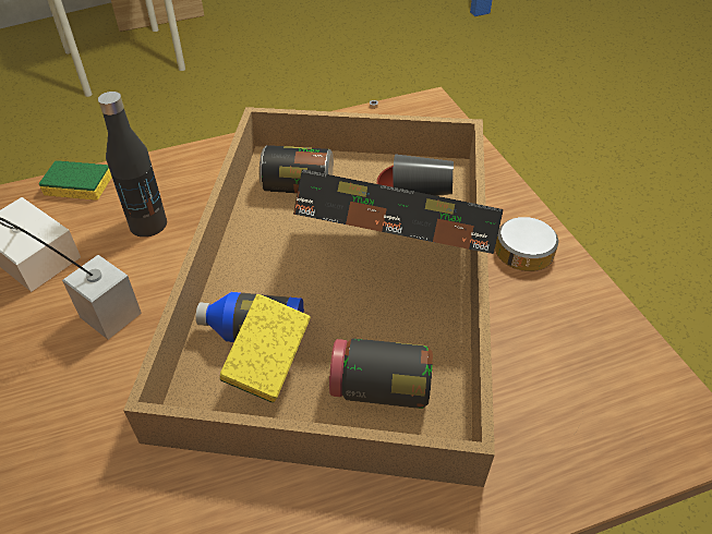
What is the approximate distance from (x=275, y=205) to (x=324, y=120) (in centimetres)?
17.6

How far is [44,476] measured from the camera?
72.9cm

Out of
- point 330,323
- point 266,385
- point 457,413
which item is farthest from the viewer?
point 330,323

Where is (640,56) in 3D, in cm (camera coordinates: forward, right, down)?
(262.7, 111.2, -82.7)

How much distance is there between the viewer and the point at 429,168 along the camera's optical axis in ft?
3.157

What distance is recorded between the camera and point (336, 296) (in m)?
0.915

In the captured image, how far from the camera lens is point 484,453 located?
67.7cm

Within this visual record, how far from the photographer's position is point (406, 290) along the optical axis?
92.4cm

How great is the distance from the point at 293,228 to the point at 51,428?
1.458 ft

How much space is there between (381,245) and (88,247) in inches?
17.71

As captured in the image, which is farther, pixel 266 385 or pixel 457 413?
pixel 457 413

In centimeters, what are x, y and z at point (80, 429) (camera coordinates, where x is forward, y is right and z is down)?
(77.1, -33.4, 19.7)

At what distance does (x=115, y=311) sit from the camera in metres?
0.847

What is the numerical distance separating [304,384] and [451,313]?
0.743 feet

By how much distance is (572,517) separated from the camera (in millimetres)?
710

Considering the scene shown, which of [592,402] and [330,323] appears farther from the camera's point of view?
[330,323]

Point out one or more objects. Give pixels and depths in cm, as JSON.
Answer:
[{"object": "can", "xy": [289, 166], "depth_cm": 101.4}, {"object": "sponge", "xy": [75, 180], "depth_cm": 105.4}, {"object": "bottle", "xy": [131, 170], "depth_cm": 90.7}, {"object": "jar", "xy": [382, 373], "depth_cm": 74.8}]

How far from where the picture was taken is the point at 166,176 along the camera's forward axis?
110.4 cm
